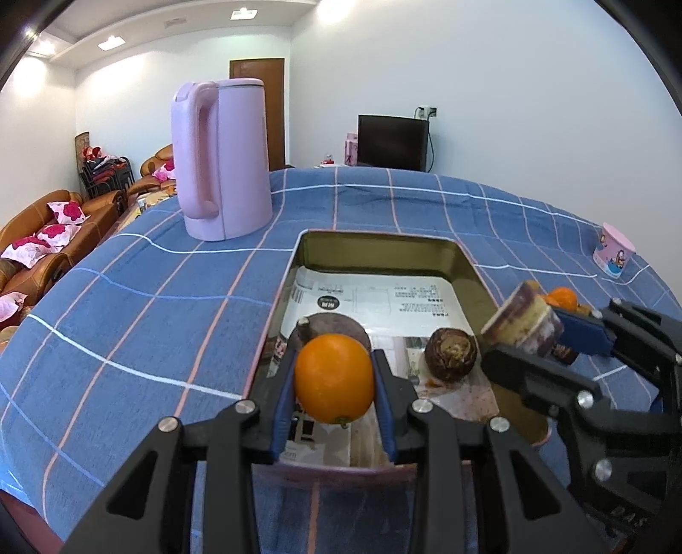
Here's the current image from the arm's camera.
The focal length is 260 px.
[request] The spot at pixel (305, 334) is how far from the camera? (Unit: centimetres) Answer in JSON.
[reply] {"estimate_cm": 13.2}
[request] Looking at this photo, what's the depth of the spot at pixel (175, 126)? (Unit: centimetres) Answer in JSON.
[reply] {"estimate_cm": 18.3}
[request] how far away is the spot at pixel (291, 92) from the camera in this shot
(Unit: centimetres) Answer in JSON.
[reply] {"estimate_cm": 316.6}
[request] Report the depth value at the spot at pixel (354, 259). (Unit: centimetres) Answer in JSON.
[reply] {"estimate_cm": 25.0}
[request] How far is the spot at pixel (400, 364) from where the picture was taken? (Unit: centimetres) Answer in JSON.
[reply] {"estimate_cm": 17.1}
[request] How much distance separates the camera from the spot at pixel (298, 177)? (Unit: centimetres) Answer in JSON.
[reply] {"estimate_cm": 41.0}
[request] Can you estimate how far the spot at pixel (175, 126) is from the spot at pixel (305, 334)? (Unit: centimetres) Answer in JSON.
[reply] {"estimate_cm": 23.7}
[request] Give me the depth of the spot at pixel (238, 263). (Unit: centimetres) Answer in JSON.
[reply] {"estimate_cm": 27.0}
